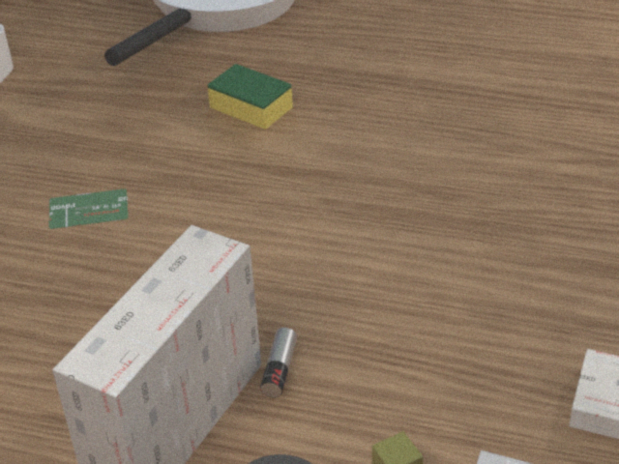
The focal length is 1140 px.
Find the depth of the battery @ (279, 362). 1.042 metres
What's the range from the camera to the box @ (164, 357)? 0.894 metres
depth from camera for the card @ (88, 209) 1.254 metres
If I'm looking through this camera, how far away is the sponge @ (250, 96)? 1.349 metres
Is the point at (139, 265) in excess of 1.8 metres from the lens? no
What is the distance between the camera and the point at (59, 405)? 1.040 metres
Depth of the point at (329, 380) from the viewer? 1.051 metres
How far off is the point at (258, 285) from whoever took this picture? 1.152 metres
